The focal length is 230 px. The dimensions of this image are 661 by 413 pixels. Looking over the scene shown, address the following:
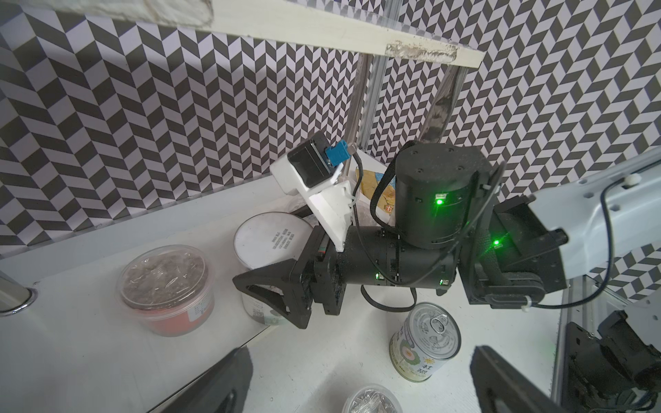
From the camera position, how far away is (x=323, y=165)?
0.186 metres

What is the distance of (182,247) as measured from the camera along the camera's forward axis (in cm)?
26.0

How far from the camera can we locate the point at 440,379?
1.126ft

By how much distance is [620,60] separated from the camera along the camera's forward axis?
43.3 centimetres

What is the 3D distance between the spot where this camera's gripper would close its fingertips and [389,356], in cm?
29.8

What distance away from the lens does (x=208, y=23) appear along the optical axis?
0.099 m

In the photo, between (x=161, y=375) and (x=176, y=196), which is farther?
(x=176, y=196)

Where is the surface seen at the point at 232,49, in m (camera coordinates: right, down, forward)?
(-0.215, -0.296, 0.425)

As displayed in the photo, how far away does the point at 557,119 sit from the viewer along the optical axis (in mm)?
516

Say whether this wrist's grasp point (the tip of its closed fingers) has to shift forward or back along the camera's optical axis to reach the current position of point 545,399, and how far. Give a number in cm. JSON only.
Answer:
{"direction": "back", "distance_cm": 3.4}

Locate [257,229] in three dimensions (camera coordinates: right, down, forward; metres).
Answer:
(-0.102, 0.010, 0.256)

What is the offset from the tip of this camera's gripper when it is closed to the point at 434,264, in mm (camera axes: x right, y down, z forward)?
(73, -15, 105)

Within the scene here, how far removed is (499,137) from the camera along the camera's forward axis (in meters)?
0.601

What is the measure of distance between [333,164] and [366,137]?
71.9 centimetres

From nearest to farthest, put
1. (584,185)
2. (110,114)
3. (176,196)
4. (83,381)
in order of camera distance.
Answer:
(584,185) < (83,381) < (110,114) < (176,196)

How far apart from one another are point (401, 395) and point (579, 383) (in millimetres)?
300

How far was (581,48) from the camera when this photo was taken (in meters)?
0.457

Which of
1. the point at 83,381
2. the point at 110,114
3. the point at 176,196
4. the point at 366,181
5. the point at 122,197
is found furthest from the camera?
the point at 366,181

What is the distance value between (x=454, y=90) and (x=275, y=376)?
1.369 feet

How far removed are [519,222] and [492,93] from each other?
0.529 meters

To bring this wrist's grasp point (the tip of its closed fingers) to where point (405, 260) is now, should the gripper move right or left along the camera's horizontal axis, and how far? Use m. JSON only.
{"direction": "right", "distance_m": 0.049}

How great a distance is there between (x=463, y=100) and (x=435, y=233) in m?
0.589

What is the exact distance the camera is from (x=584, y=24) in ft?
1.459

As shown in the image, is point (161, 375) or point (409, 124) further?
point (409, 124)

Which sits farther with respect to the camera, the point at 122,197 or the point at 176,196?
the point at 176,196

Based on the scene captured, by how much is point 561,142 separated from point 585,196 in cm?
48.6

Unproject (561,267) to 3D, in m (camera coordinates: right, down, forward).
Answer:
(0.166, 0.034, 0.182)
